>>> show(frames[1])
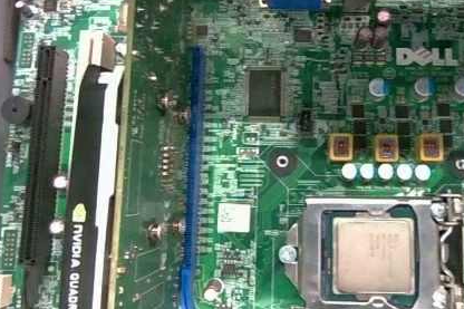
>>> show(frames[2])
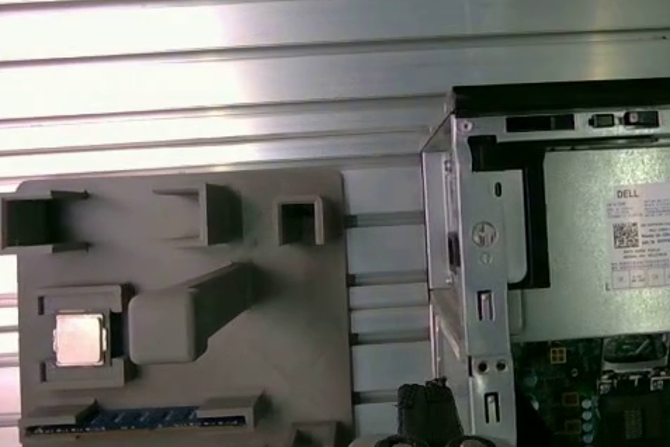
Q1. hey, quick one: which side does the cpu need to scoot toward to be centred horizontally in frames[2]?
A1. Right

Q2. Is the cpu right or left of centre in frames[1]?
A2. Right

